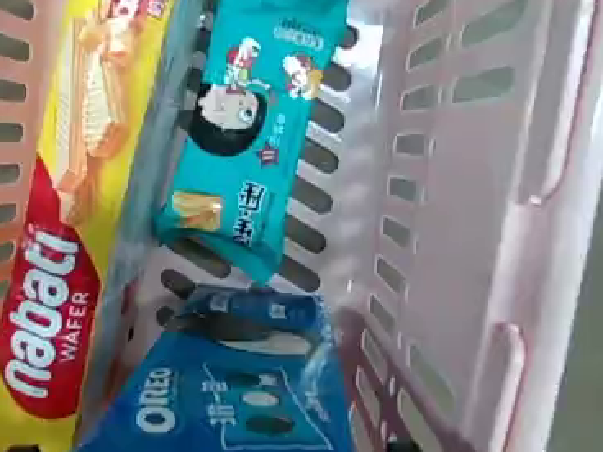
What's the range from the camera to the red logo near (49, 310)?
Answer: about 7.6in
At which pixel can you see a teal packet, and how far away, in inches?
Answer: (256, 112), 9.6in
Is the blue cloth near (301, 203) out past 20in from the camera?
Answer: I can't tell, because I don't see any blue cloth.
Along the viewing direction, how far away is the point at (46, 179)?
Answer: about 7.4in
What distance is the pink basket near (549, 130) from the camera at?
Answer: about 5.5in
